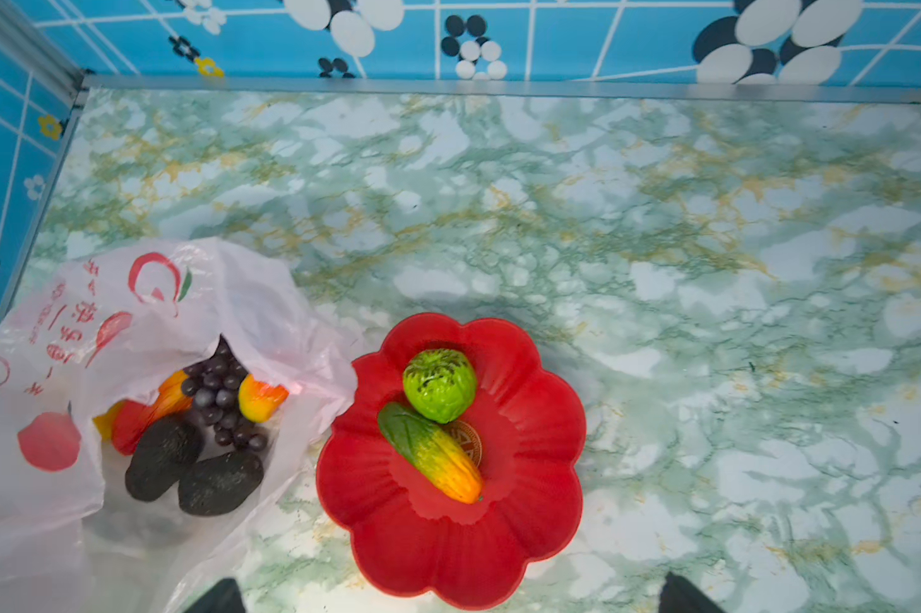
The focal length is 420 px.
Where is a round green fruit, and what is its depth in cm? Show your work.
Pixel: (438, 375)
Opposite edges: (421, 352), (459, 415)
Span in pixels = sqrt((459 - 421)**2 + (415 - 352)**2) = 74 px
Actual span ~ 6.6 cm
Distance from the camera = focal length * actual span / span in pixels = 420 * 6.6 / 74 = 37.5 cm
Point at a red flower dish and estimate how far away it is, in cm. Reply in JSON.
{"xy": [434, 543], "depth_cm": 40.6}
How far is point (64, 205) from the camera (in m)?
0.579
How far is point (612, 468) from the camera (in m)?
0.416
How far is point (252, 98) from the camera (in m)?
0.581
